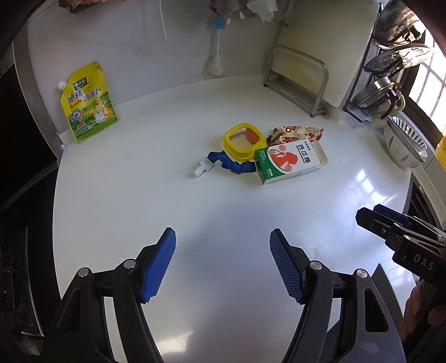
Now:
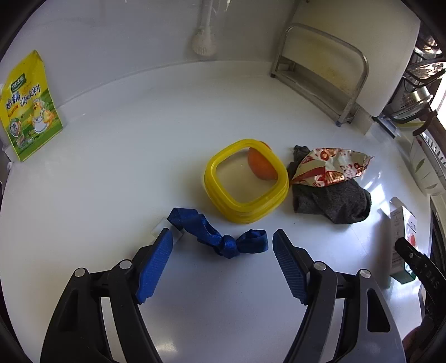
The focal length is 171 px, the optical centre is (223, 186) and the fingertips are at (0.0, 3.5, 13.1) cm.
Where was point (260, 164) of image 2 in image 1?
[251, 134]
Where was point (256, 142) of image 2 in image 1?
[248, 123]
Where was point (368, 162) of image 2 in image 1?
[320, 133]
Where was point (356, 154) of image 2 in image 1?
[311, 128]
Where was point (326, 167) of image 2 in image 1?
[288, 135]
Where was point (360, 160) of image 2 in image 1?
[313, 131]
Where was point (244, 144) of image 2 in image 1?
[243, 125]
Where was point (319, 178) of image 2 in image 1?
[283, 140]
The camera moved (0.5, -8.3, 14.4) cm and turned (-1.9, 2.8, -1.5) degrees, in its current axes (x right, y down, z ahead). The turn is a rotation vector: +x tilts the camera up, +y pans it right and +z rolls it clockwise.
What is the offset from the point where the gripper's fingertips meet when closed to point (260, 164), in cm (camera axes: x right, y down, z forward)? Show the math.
Same point in image 1: (251, 134)
Lens distortion: too large to triangulate
Estimated depth ≈ 16.2 cm
Right of the camera ≈ 3.7 cm
Down from the camera ≈ -2.2 cm
From the fingertips = (right, down, depth) - fingertips = (3.7, -2.2, 16.2) - (0.0, 3.5, 13.1) = (3.7, -5.7, 3.1) cm
Is that point where the fingertips would close? no
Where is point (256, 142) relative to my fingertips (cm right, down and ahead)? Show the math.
Same point in image 1: (248, 123)
Lens distortion: too large to triangulate
Estimated depth ≈ 14.9 cm
Right of the camera ≈ 3.0 cm
Down from the camera ≈ -4.0 cm
From the fingertips = (right, down, depth) - fingertips = (3.0, -4.0, 14.9) - (0.0, 3.5, 13.1) = (3.0, -7.5, 1.8) cm
Is that point where the fingertips would close? no
